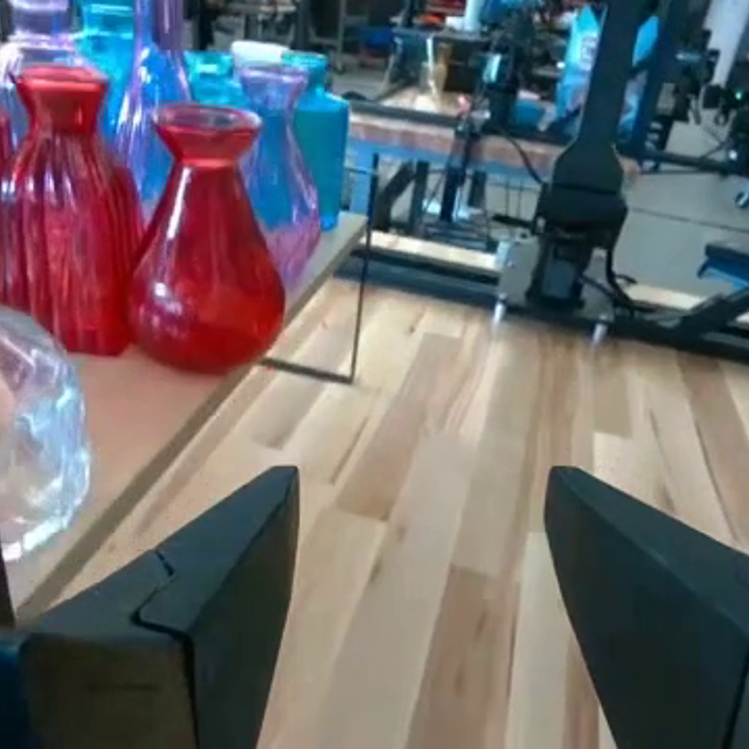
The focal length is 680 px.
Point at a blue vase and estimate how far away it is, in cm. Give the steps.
Pixel: (321, 111)
Endpoints: (313, 54), (334, 225)
Size in the image = sqrt((334 - 313)**2 + (225 - 54)**2) = 172 px
Real size ~ 11.0 cm
Depth = focal length * real size / size in the image = 680 * 11.0 / 172 = 43.5 cm
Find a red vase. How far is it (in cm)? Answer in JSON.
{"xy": [67, 188], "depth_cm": 26.6}
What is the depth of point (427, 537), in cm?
42.7
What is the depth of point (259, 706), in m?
0.084
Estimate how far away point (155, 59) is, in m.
0.339
